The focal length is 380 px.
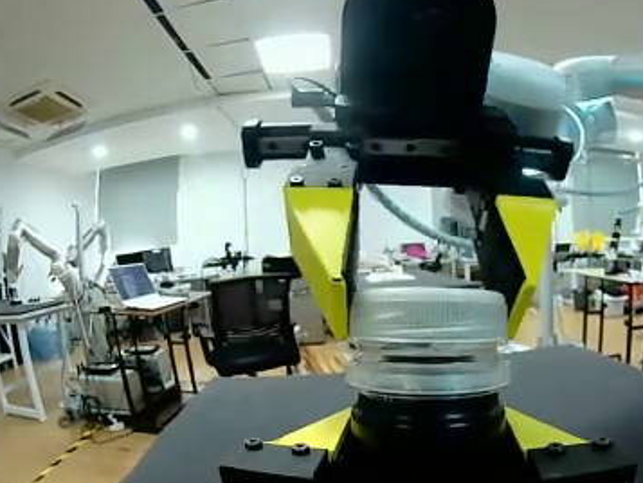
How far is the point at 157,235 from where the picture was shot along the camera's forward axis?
528.3 cm

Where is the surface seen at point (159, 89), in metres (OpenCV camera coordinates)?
(-1.725, -1.512, 3.426)

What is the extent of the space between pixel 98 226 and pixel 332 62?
2660 millimetres

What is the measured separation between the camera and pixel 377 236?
15.008ft

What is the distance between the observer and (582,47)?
221.5 cm

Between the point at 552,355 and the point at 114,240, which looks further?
the point at 114,240

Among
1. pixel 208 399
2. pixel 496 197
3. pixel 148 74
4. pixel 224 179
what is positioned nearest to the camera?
pixel 496 197

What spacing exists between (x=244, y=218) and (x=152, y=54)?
2.562 meters

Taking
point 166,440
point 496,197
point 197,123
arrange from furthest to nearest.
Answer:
point 197,123
point 166,440
point 496,197

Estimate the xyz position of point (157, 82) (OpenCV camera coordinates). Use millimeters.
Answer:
(-1684, -1524, 3272)

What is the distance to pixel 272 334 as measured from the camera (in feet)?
7.808

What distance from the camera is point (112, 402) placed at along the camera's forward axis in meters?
2.326

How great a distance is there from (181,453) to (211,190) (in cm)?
494.5

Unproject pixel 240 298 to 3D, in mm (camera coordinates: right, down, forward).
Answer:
(-498, 331, 2263)

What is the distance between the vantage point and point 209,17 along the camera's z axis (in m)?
2.277

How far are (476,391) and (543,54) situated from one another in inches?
132.79

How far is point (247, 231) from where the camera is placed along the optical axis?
16.018ft

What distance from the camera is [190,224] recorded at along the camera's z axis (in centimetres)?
511.3

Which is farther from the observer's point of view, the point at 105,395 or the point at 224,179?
the point at 224,179

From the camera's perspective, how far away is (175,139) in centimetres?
472.7

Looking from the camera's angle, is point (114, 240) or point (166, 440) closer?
point (166, 440)

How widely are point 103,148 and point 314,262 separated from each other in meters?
5.841

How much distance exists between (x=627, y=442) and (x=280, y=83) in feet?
12.291
